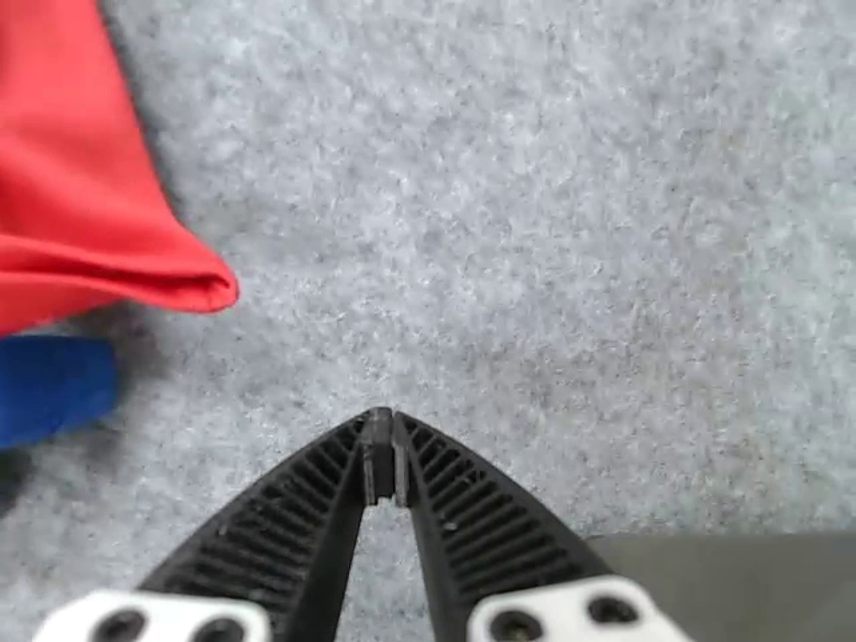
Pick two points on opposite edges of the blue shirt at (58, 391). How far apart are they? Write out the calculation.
Actual span ≈ 2.0 cm
Edge pixels: (58, 336), (58, 431)
Span in the image = 431 − 336 = 95 px
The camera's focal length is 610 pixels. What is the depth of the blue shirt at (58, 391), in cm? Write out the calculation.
Depth = focal length × actual span ÷ span in the image = 610 × 2.0 ÷ 95 = 12.8 cm
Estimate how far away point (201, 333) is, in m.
0.150
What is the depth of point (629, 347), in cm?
16.5
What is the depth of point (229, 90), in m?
0.148
